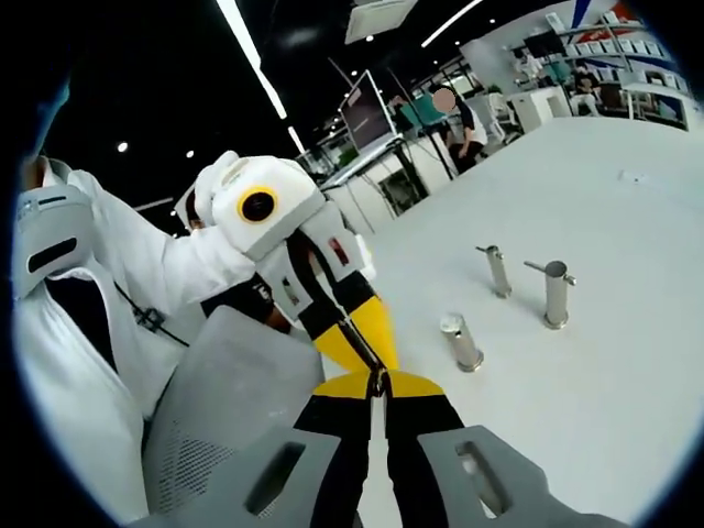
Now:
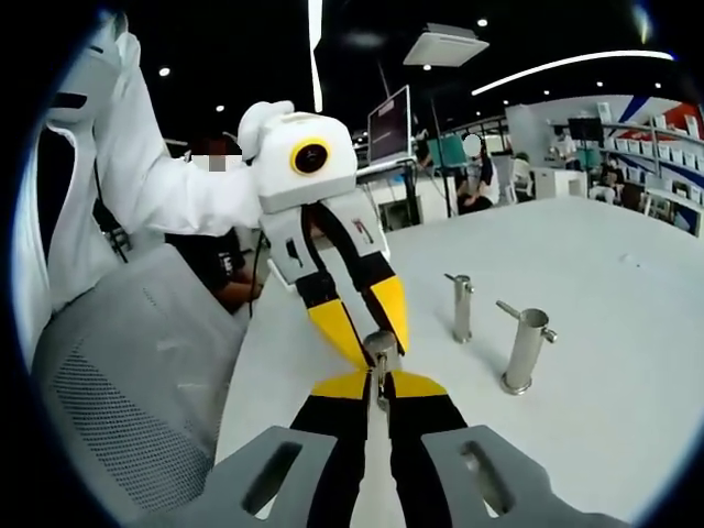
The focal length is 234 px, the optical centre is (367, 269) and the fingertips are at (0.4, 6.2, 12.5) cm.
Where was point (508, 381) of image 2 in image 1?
[550, 319]
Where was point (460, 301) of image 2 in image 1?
[494, 267]
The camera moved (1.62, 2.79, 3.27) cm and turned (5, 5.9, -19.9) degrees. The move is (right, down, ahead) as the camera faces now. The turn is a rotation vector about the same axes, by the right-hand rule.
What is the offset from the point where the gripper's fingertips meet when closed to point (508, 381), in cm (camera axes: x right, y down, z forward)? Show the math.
Same point in image 1: (550, 319)
Lens distortion: too large to triangulate
Depth ≈ 13.2 cm
Right of the camera ≈ 10.2 cm
Down from the camera ≈ 8.1 cm
From the fingertips = (right, down, depth) - fingertips = (10.2, 8.1, 13.2) - (0.4, 6.2, 12.5) = (9.8, 1.9, 0.7) cm
Would the fingertips close on that exact spot? no
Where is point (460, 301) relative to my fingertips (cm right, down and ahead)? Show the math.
Same point in image 1: (494, 267)
Lens distortion: too large to triangulate
Depth ≈ 17.9 cm
Right of the camera ≈ 7.5 cm
Down from the camera ≈ 2.7 cm
From the fingertips = (right, down, depth) - fingertips = (7.5, 2.7, 17.9) - (0.4, 6.2, 12.5) = (7.1, -3.5, 5.4) cm
Would the fingertips close on that exact spot? no
